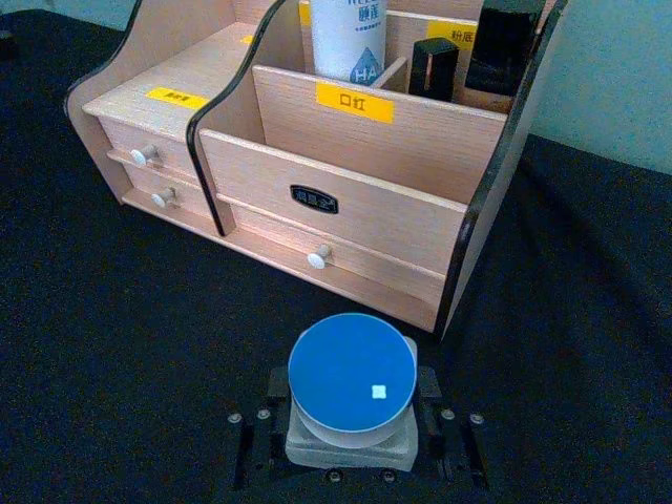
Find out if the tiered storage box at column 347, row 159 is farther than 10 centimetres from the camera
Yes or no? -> Yes.
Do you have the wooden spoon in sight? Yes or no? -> No.
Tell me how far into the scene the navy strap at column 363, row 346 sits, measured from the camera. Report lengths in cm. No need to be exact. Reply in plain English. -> I can't answer that: there isn't a navy strap in the photo.
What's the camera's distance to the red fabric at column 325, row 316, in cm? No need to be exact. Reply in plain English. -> No red fabric in view, so I can't say.
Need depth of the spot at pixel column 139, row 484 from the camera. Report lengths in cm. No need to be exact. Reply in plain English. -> The estimated depth of the spot at pixel column 139, row 484 from the camera is 20 centimetres.
